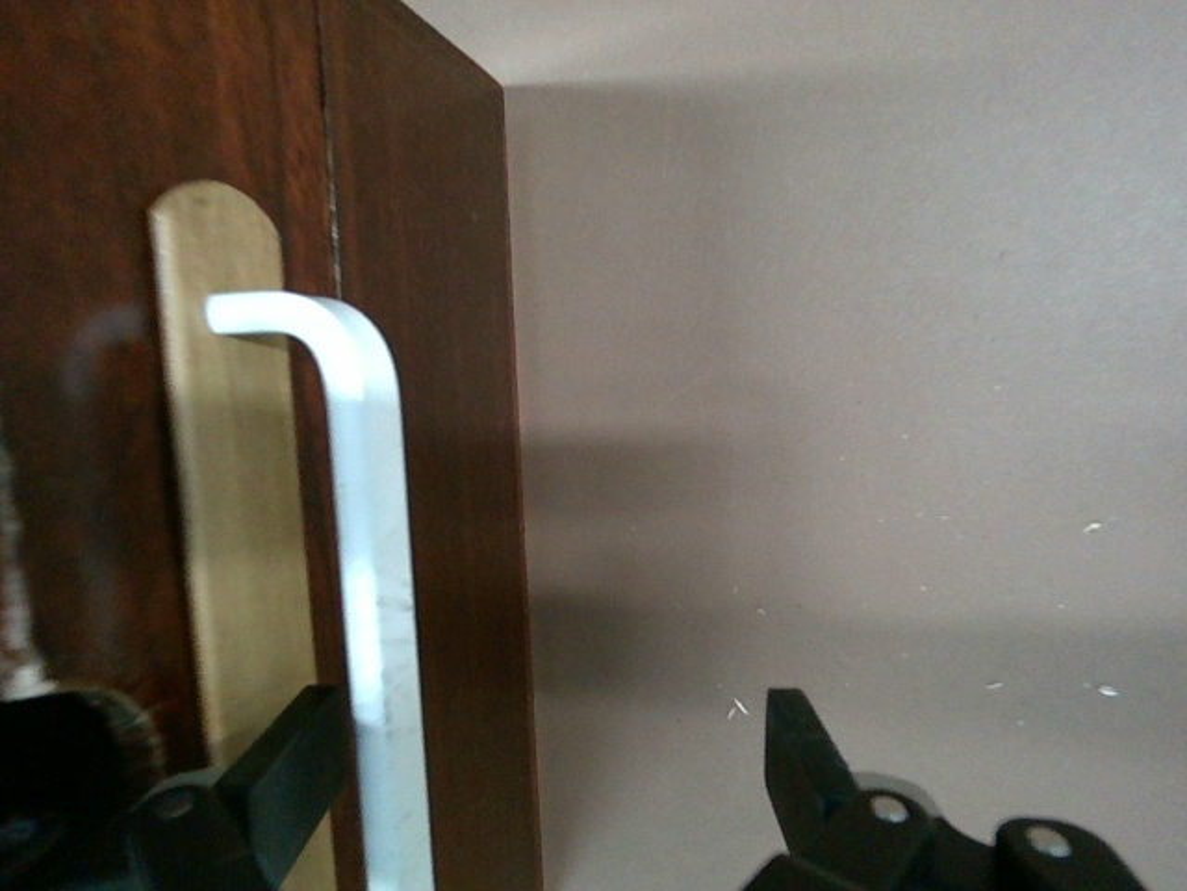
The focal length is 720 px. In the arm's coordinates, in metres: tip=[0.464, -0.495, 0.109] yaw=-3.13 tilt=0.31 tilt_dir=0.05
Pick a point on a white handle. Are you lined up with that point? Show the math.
White handle: at (347, 348)
Where the gripper would land: (665, 585)
Gap right in the image ≈ -0.024 m
Gap up in the image ≈ 0.085 m
Image right, in the arm's axes = (cos(yaw), sin(yaw)) = (cos(-3.13), sin(-3.13)) = (-1.000, -0.012)
Image up, in the arm's axes = (-sin(yaw), cos(yaw)) = (0.012, -1.000)
Move = gap right × image right + gap up × image up = -0.024 × (-1.000, -0.012) + 0.085 × (0.012, -1.000) = (0.025, -0.085) m
Goal = tip + move = (0.464, -0.495) + (0.025, -0.085) = (0.489, -0.580) m
Distance to move = √(0.025² + (-0.085)²) = 0.089 m
Lined up (within 0.02 m)? 0.089 ≥ 0.02, so no
